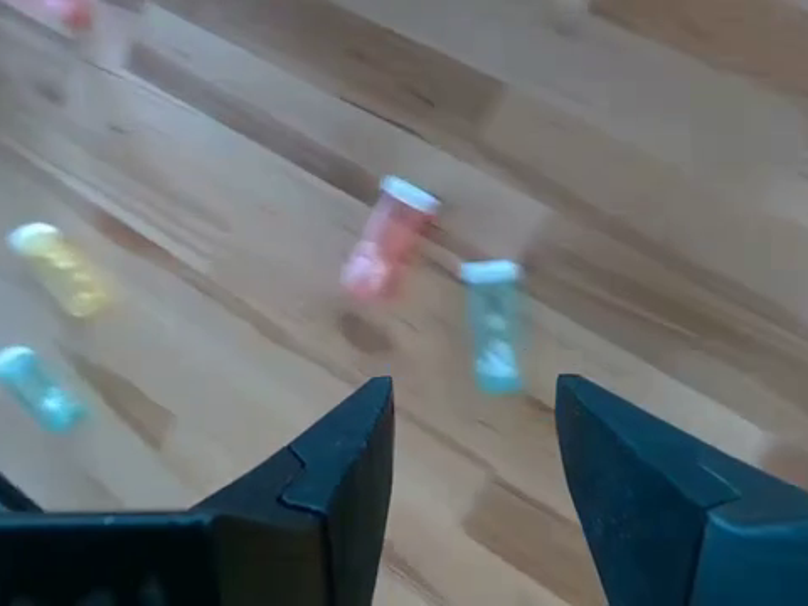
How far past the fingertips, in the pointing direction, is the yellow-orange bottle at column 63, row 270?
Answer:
25.3 centimeters
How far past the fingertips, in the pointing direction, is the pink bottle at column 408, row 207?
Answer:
19.5 centimeters
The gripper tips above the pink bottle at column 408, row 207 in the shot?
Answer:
No
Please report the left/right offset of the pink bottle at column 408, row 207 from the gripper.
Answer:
Left by 2.4 centimeters
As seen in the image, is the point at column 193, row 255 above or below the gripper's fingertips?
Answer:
Above
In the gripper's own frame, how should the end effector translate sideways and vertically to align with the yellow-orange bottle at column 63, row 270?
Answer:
Left by 26.0 centimeters, down by 5.0 centimeters
